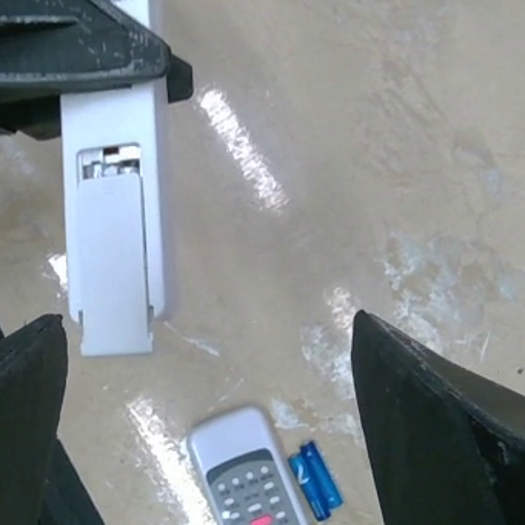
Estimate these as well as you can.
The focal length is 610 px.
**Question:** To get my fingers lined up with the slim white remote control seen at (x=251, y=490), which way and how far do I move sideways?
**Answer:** 25 mm right

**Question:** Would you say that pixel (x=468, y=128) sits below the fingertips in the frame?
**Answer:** no

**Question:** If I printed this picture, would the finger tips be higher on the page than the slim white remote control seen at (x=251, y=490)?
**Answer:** yes

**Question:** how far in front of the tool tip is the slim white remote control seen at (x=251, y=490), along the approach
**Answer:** about 47 mm

